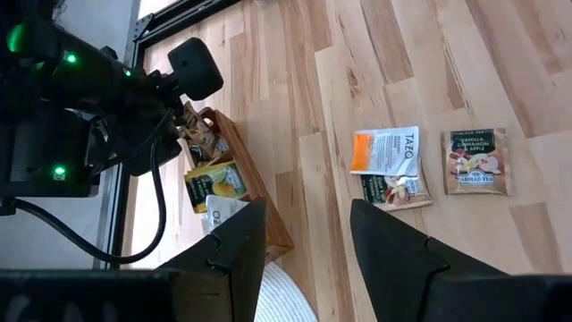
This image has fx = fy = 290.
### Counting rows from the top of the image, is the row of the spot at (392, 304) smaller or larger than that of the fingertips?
Larger.

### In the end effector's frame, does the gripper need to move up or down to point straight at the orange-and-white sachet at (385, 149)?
Down.

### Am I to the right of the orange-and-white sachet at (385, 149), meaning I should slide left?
nope

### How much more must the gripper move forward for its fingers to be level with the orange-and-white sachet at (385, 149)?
259 millimetres forward.

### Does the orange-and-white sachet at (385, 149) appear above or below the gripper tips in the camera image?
Above.

